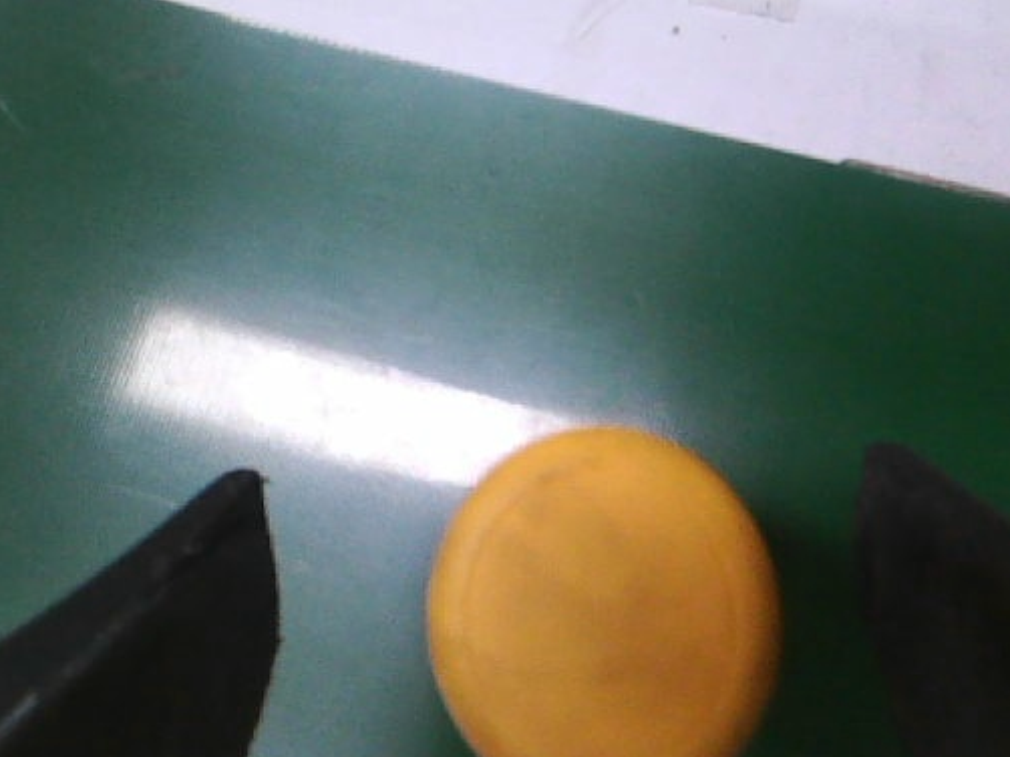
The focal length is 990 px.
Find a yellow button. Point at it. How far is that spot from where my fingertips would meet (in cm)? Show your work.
Where the fingertips would meet: at (578, 536), depth ≈ 11.7 cm
Yellow button: at (606, 625), depth ≈ 12.2 cm
Ahead = object depth − fingertip depth = 12.2 − 11.7 = 0.5 cm
Right of the fingertips ≈ 0.4 cm
Down from the fingertips ≈ 1.2 cm
Straight-line distance = √(ahead² + right² + down²) = √(0.5² + 0.4² + 1.2²) = 1.4 cm
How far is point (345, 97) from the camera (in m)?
0.208
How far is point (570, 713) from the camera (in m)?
0.120
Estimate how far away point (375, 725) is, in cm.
17.5
